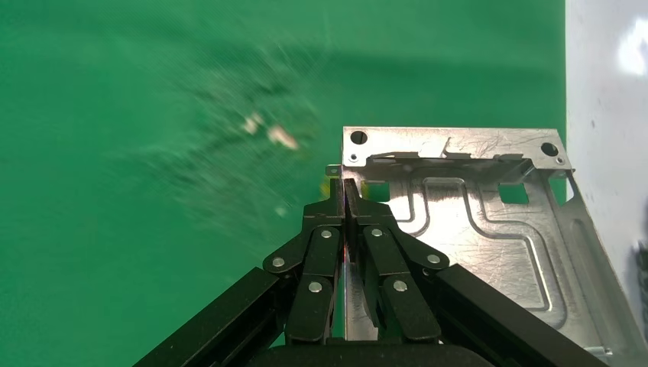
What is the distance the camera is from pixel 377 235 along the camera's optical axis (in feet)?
0.368

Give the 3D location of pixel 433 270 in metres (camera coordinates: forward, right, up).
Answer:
(0.098, 0.032, -0.024)

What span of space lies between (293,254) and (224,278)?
5.28 inches

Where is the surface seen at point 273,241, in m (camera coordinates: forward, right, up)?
(0.230, -0.036, -0.038)

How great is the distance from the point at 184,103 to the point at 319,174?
104 mm

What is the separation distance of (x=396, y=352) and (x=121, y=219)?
20.7cm

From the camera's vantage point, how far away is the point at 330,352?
65 millimetres

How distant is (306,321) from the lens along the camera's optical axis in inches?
3.09

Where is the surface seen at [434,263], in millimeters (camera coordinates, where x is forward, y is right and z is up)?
(100, 33, -23)

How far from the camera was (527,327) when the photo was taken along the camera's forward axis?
7.6cm

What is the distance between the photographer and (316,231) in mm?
117

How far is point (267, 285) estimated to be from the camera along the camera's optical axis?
0.092 metres

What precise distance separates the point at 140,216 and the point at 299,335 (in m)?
0.181

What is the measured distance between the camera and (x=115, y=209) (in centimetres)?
21.2

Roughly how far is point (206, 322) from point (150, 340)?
0.546ft

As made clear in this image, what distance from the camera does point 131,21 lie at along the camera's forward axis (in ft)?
0.736

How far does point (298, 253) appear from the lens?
0.106m

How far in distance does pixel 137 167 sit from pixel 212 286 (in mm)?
92
